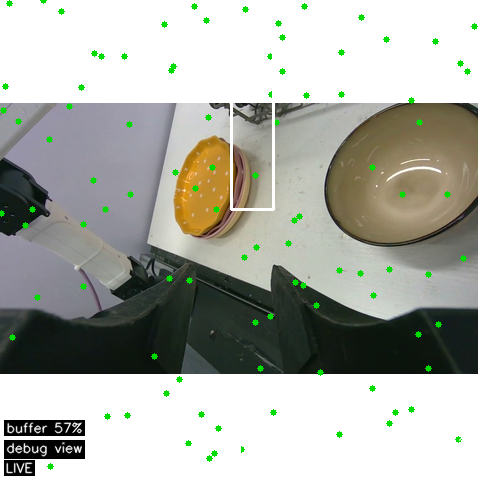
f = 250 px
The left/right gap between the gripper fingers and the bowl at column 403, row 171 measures 0.176 m right.
